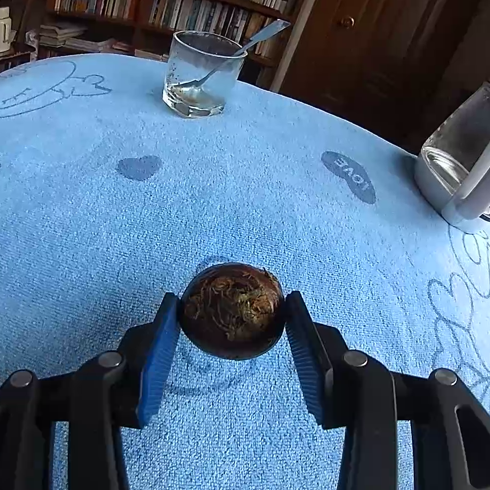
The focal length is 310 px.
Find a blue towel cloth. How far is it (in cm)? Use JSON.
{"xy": [35, 221], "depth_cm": 15.4}
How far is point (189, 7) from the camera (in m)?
1.39
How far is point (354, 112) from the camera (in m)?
1.65
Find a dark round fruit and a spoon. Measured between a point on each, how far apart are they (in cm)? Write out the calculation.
Dark round fruit: at (231, 316), depth ~ 10.8 cm
Spoon: at (279, 25), depth ~ 22.1 cm
Offset across the image ~ 20.1 cm
Depth offset = 22.1 - 10.8 = 11.3 cm
Straight-line distance = sqrt(offset across the image**2 + depth offset**2) = sqrt(20.1**2 + 11.3**2) = 23.1 cm
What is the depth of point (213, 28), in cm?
143.5
